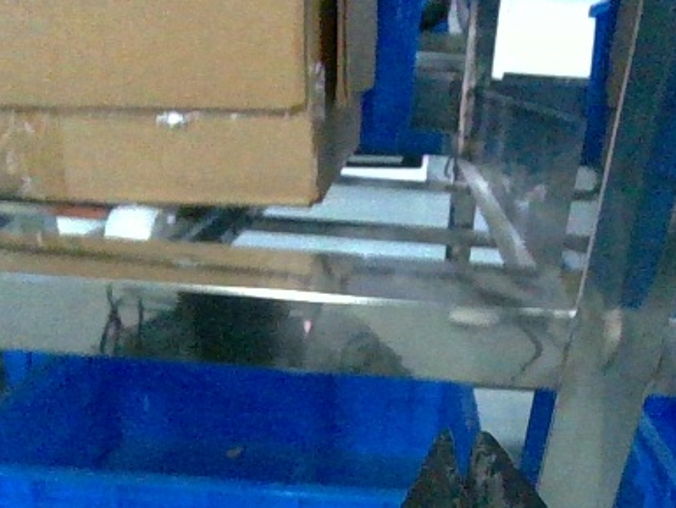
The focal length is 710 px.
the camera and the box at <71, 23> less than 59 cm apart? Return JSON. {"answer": true}
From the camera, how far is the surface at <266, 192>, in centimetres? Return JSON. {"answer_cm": 34.4}
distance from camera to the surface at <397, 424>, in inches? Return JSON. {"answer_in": 31.8}
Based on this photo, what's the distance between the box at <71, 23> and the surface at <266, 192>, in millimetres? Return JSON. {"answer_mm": 112}
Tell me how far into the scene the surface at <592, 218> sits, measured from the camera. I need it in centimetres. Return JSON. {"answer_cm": 25.5}
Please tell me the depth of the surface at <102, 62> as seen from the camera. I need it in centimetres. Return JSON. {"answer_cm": 33.1}
